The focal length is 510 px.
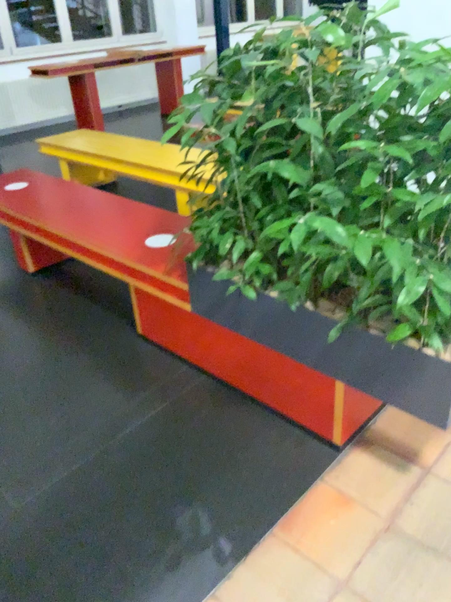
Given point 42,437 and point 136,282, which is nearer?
point 42,437

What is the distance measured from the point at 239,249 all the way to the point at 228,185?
0.68 feet

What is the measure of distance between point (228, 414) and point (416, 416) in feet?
2.46

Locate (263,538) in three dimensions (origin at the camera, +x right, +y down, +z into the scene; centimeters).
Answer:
(11, 70, 146)

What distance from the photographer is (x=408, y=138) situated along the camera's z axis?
1168mm

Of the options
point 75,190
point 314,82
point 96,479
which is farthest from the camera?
point 75,190

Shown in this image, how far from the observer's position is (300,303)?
4.99ft

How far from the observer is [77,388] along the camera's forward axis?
6.98 ft

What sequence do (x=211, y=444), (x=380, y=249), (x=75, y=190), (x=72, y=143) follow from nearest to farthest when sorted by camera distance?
(x=380, y=249) < (x=211, y=444) < (x=75, y=190) < (x=72, y=143)

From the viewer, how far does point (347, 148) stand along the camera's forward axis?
1210mm

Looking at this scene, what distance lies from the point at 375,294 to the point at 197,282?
742mm

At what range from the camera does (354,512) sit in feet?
4.99

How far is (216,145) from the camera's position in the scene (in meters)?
1.74

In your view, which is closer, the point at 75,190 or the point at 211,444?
the point at 211,444

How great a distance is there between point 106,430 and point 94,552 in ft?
1.63

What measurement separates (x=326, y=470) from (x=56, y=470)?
36.0 inches

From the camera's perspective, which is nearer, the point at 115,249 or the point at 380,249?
the point at 380,249

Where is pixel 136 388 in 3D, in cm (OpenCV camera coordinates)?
(-37, 39, 211)

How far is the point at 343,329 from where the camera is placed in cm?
144

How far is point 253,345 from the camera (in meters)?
1.79

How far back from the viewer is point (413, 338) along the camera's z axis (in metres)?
1.29

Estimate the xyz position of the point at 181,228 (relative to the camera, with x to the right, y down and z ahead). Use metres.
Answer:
(-0.20, -0.31, 2.33)

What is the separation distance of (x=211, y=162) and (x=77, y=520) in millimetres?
1233
